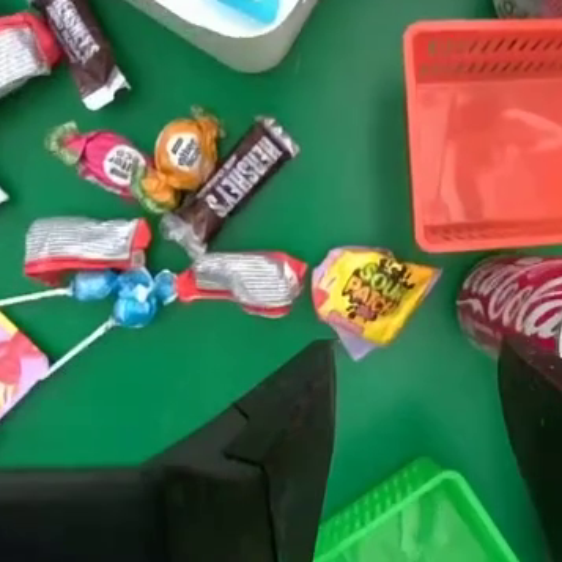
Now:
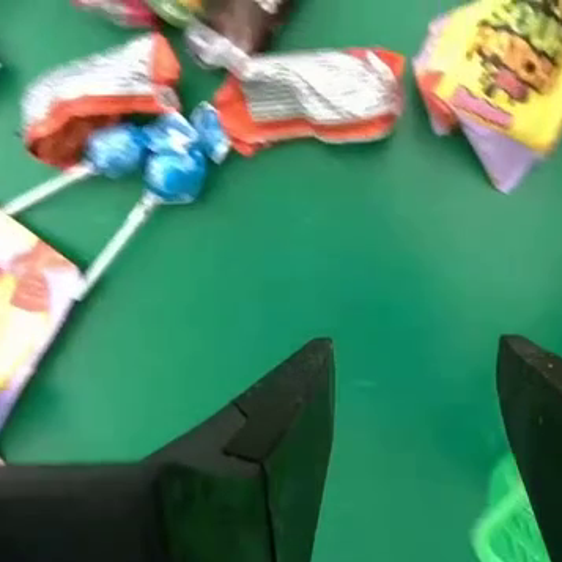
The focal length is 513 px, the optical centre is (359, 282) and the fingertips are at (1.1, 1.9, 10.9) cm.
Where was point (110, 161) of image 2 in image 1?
[88, 296]
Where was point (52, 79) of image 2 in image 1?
[53, 227]
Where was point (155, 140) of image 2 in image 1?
[124, 289]
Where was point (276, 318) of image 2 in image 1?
[186, 416]
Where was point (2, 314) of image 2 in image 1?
out of view
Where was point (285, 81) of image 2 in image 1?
[224, 274]
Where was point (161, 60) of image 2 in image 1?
[138, 235]
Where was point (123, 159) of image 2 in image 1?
[97, 296]
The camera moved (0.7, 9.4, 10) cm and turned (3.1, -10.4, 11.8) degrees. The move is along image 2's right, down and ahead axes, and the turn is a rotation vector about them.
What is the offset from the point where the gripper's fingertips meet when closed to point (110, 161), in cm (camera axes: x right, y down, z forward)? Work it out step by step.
In image 1: (88, 296)
Lens distortion: small
With the camera's turn undone = (88, 296) rotated by (-3.1, 10.4, -11.8) degrees = (207, 364)
Disparity in y = 364 - 161 = 203 px
Pixels from centre = 364 - 282 = 82 px
Depth = (focal length * move down - pixels from centre * move ahead) / disparity = (513 * 9.4 - 82 * 10) / 203 = (4822.2 - 820) / 203 = 4002.2 / 203 = 19.7 cm
Right of the camera = (x - centre x) * depth / focal length = (110 - 359) * 19.7 / 513 = -9.6 cm
Down from the camera = (y - centre y) * depth / focal length = (161 - 282) * 19.7 / 513 = -4.6 cm
Offset = (right, down, depth) - fingertips = (-9.6, -4.6, 19.7) - (1.1, 1.9, 10.9) = (-10.7, -6.5, 8.8) cm
If I closed now, would that point be between the fingertips? no
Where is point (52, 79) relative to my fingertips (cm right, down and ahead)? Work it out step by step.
In image 1: (53, 227)
Lens distortion: small
With the camera's turn undone = (53, 227) rotated by (-3.1, 10.4, -11.8) degrees = (166, 307)
Disparity in y = 307 - 79 = 228 px
Pixels from centre = 307 - 282 = 25 px
Depth = (focal length * move down - pixels from centre * move ahead) / disparity = (513 * 9.4 - 25 * 10) / 228 = (4822.2 - 250) / 228 = 4572.2 / 228 = 20.1 cm
Right of the camera: about -12.2 cm
Down from the camera: about -8.0 cm
Offset = (right, down, depth) - fingertips = (-12.2, -8.0, 20.1) - (1.1, 1.9, 10.9) = (-13.3, -9.9, 9.2) cm
If I closed now, would that point be between the fingertips? no
